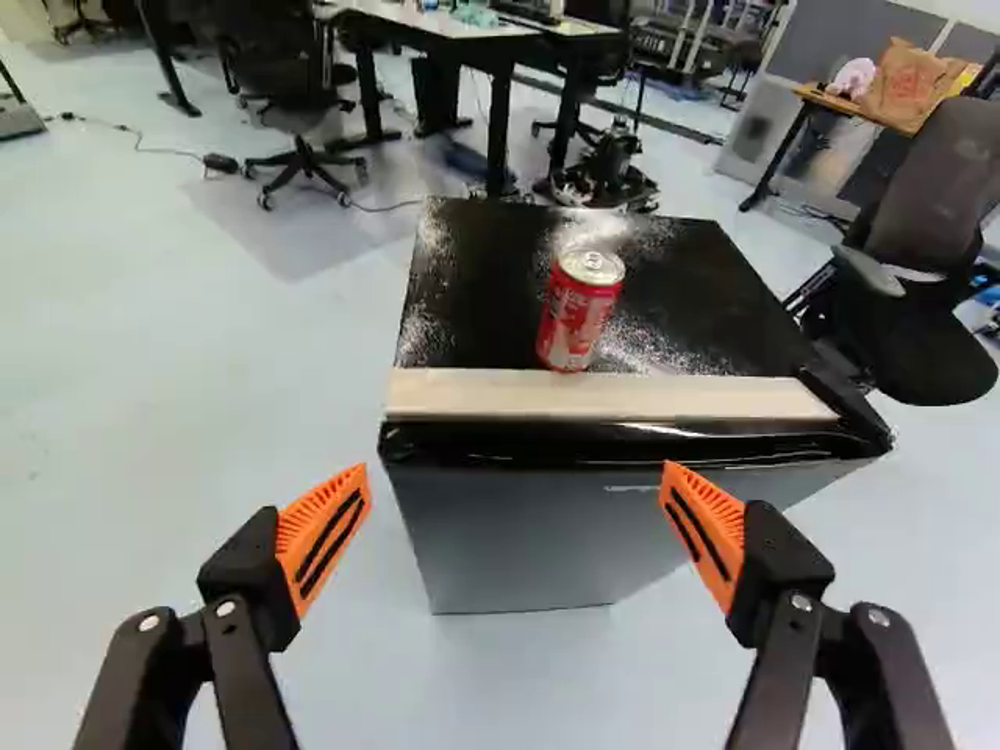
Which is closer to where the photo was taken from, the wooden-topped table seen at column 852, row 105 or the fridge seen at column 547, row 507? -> the fridge
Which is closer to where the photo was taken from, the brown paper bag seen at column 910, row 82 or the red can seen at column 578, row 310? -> the red can
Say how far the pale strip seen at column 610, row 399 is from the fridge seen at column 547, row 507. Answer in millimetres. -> 128 millimetres
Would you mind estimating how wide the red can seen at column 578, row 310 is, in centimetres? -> 5.5 centimetres
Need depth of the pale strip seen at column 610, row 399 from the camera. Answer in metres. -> 0.337 metres
